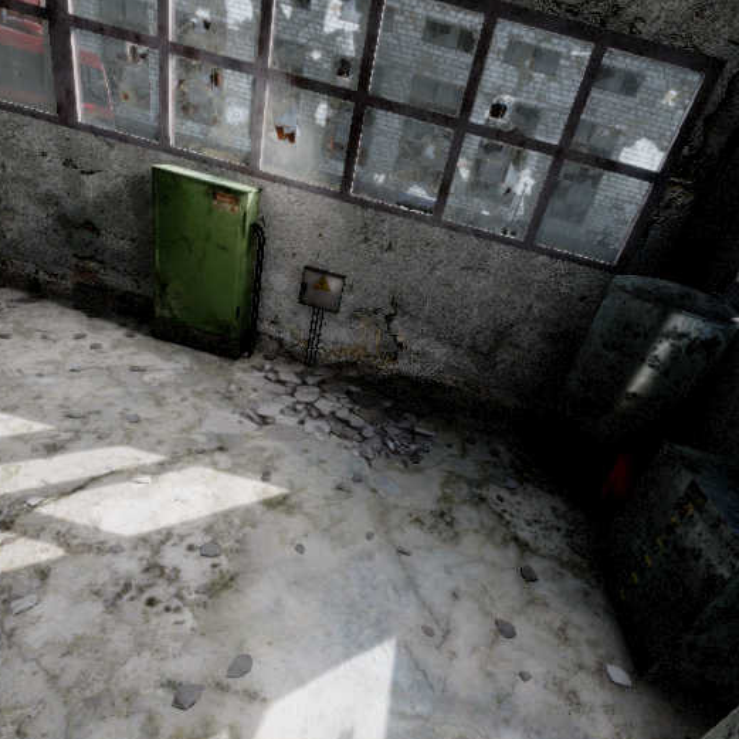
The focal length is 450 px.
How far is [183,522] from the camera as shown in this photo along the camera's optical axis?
4.25 metres

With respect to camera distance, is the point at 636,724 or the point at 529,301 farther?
the point at 529,301

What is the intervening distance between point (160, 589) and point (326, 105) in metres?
29.1

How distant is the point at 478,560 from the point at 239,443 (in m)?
3.04

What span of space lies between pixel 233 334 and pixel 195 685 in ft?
16.3

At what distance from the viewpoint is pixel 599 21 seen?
5.26 m

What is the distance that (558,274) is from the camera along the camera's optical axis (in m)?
6.41

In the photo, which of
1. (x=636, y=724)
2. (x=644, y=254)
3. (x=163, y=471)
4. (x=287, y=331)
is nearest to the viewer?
(x=636, y=724)

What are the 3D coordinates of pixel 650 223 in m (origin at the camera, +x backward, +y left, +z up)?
(-5.96, -3.71, 1.91)

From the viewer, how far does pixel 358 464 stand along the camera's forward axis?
5544mm

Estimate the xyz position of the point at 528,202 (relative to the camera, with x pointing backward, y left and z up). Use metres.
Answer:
(-27.52, -9.58, 9.95)

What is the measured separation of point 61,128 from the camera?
22.1 ft

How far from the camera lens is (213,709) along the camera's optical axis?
2930 mm

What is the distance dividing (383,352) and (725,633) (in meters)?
5.29

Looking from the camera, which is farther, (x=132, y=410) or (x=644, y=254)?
(x=644, y=254)

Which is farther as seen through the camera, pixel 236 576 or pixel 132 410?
pixel 132 410

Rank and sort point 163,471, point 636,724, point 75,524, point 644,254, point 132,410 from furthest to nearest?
1. point 644,254
2. point 132,410
3. point 163,471
4. point 75,524
5. point 636,724

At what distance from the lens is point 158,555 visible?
3.89m

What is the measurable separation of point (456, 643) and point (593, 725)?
116cm

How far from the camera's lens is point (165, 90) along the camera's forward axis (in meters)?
6.35

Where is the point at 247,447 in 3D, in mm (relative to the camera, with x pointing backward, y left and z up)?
(-5409, 1439, -942)

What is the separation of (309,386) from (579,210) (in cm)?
3122

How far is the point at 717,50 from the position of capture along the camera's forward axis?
5.17 m
